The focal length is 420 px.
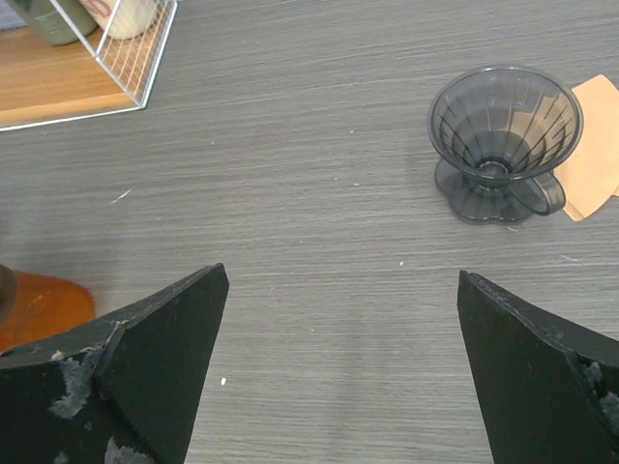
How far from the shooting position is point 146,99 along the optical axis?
529 mm

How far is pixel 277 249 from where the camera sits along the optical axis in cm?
38.6

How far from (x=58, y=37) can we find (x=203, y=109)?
0.889 feet

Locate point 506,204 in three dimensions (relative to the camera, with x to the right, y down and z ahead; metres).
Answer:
(0.161, -0.023, 0.327)

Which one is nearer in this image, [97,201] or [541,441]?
[541,441]

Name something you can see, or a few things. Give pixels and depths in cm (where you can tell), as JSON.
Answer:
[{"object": "brown filter", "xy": [598, 145], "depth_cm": 34.0}, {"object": "clear dripper", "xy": [504, 135]}]

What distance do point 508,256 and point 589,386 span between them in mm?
283

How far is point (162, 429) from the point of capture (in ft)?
0.346

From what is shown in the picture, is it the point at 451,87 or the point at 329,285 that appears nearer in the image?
the point at 451,87

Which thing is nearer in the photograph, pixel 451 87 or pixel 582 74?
pixel 451 87

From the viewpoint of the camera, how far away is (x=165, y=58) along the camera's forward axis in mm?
563

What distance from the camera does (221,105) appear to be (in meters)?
0.493

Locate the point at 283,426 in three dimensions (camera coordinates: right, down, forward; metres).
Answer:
(-0.019, 0.146, 0.315)

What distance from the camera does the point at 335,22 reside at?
0.509m

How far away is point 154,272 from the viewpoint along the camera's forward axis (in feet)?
1.354

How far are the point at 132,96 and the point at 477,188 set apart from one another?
1.331 feet

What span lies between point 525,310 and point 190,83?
1.679 ft

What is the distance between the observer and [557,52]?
15.77 inches
